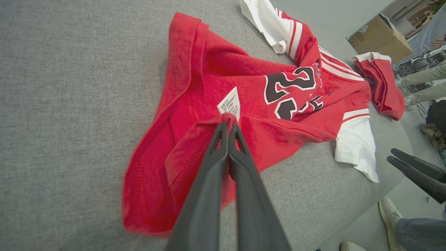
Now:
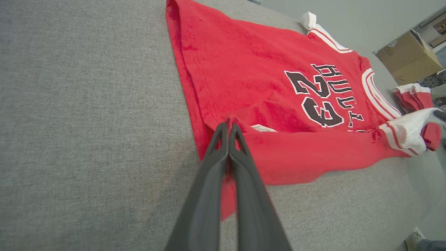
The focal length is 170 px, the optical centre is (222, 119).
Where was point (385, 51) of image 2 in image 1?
[357, 37]
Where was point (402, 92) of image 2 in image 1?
[360, 60]
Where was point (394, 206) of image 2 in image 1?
[346, 171]
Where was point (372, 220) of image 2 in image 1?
[315, 182]
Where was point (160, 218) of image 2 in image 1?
out of view
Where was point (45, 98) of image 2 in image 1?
out of view
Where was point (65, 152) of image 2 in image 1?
out of view
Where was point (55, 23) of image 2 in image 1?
out of view
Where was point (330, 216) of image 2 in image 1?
hidden
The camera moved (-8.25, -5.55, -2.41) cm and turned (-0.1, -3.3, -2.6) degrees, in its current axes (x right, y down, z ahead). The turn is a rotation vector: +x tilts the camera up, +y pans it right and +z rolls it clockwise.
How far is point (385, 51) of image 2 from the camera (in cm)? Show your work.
In image 1: (357, 37)
Lens distortion: too large to triangulate
Depth ≈ 100.1 cm
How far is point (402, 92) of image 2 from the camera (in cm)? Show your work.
In image 1: (360, 60)
Lens distortion: too large to triangulate
Depth ≈ 37.9 cm
